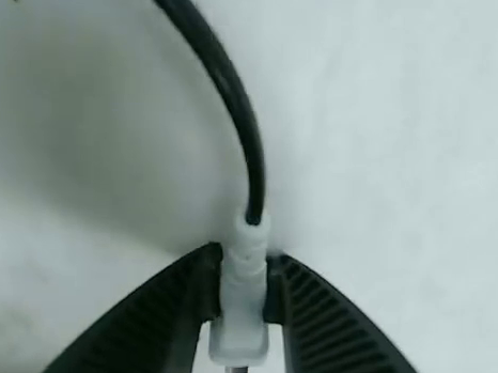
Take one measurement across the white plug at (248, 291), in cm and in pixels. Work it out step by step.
Physical size ≈ 1.2 cm
Endpoints: (219, 291), (266, 292)
Size in the image = √((266 - 219)² + (292 - 291)²) = 47 px
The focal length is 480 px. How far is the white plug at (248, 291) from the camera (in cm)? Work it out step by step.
Depth = focal length × physical size / size in the image = 480 × 1.2 / 47 = 12.3 cm
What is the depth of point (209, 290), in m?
0.121
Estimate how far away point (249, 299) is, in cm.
12.3
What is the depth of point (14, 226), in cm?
12.9
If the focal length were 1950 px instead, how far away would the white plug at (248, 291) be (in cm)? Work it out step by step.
Depth = focal length × physical size / size in the image = 1950 × 1.2 / 47 = 49.8 cm
